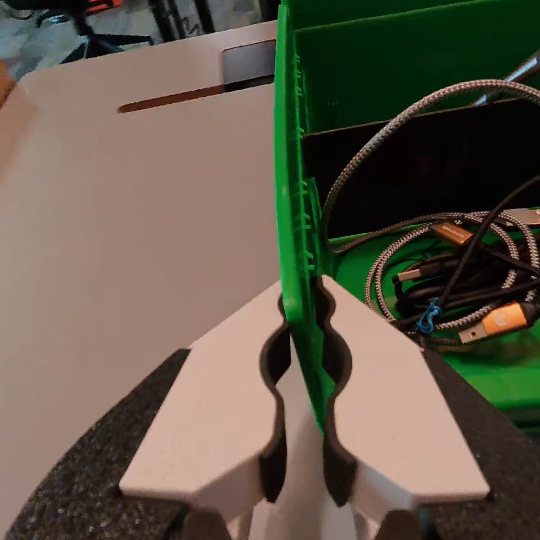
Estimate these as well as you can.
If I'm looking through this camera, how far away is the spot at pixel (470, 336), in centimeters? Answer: Roughly 17.1 centimetres.
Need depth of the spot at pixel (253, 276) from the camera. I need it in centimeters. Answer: Roughly 25.5 centimetres.
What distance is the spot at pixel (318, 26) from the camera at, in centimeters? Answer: Roughly 30.2 centimetres.
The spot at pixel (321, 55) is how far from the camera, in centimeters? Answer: Roughly 31.2 centimetres.
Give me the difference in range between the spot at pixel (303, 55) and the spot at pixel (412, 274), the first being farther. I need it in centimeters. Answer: Roughly 11.1 centimetres.
